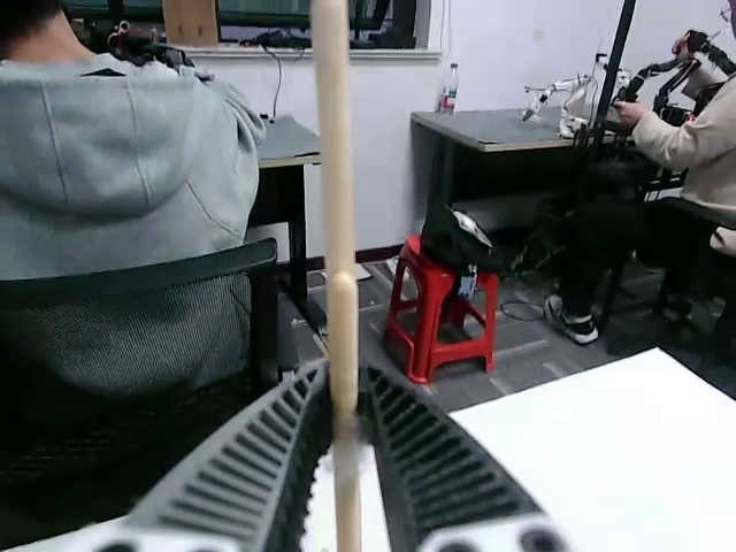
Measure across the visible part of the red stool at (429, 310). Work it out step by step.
True size ≈ 37.4 cm
Opposite edges: (390, 308), (495, 314)
Apparent size = √((495 - 390)² + (314 - 308)²) = 105 px
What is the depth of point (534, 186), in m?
2.554
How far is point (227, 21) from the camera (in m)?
1.853
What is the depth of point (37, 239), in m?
0.588
